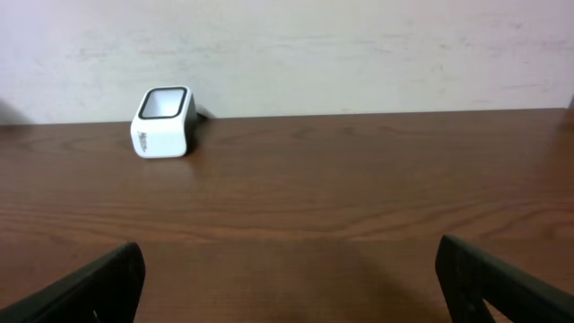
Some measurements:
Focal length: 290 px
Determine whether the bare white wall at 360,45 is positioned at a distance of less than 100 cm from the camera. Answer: yes
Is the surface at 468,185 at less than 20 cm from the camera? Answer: no
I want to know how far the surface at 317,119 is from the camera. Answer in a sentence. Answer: It's roughly 58.8 cm from the lens.
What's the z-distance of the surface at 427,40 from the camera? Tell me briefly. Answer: 52.6 cm from the camera.
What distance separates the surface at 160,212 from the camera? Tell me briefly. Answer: Around 36.9 cm.
